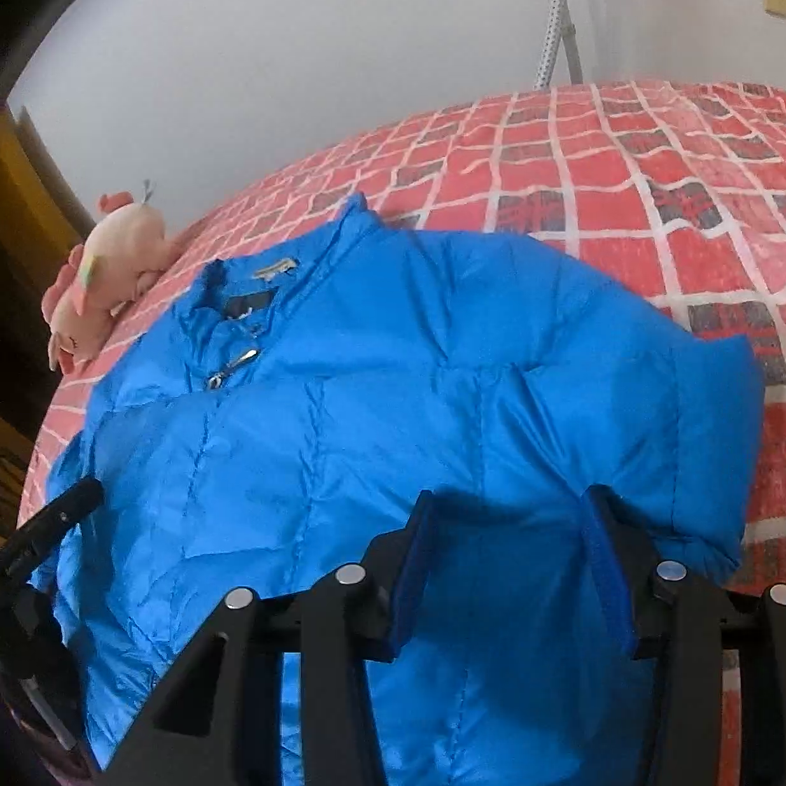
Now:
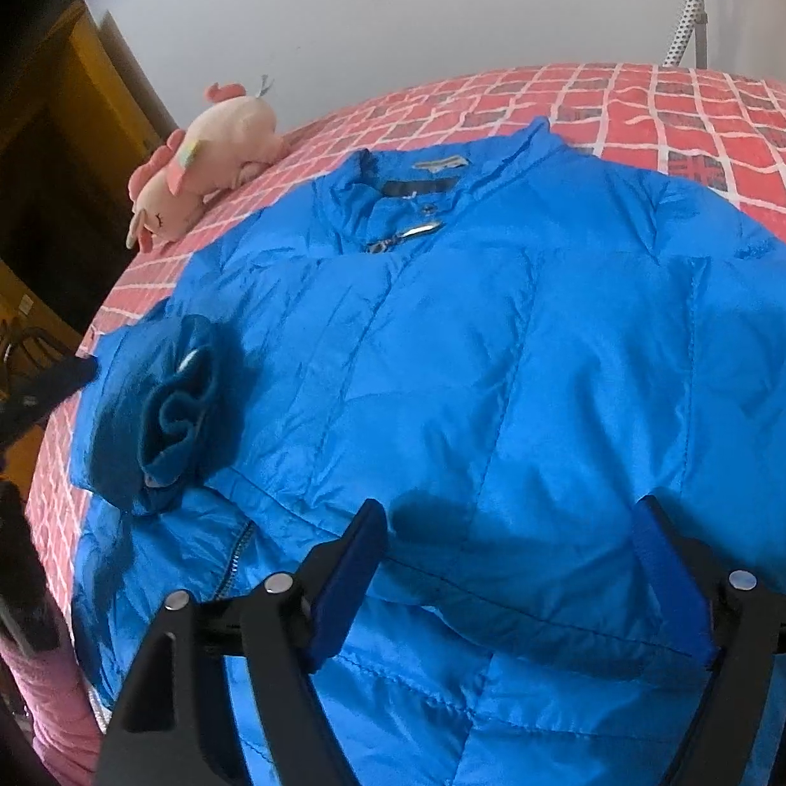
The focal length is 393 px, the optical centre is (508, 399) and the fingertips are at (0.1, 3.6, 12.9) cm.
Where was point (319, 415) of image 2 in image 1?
[169, 572]
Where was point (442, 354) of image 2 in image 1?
[247, 511]
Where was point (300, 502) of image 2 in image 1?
[167, 648]
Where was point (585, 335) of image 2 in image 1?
[365, 487]
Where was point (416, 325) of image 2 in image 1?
[227, 478]
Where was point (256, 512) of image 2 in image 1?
[145, 654]
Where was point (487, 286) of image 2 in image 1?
[278, 431]
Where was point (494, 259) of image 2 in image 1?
[283, 397]
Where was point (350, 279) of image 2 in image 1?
[180, 426]
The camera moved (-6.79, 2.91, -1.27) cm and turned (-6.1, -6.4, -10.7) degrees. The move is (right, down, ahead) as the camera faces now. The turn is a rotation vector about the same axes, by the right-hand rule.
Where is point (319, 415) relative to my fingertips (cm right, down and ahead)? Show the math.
Match in image 1: (169, 572)
Lens distortion: too large to triangulate
Estimated depth ≈ 14.8 cm
Right of the camera ≈ -7.8 cm
Down from the camera ≈ 0.7 cm
Offset = (right, down, depth) - fingertips = (-7.8, 0.7, 14.8) - (0.1, 3.6, 12.9) = (-7.9, -2.9, 1.9) cm
Would closing now pinch that exact spot? no
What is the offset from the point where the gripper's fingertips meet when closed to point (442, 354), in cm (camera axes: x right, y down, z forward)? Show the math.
Match in image 1: (247, 511)
Lens distortion: too large to triangulate
Estimated depth ≈ 15.0 cm
Right of the camera = (x - centre x) · depth / focal length = (442 - 508) · 15.0 / 393 = -2.5 cm
Down from the camera = (y - centre y) · depth / focal length = (354 - 399) · 15.0 / 393 = -1.7 cm
Offset = (right, down, depth) - fingertips = (-2.5, -1.7, 15.0) - (0.1, 3.6, 12.9) = (-2.6, -5.3, 2.1) cm
Would closing now pinch that exact spot? no
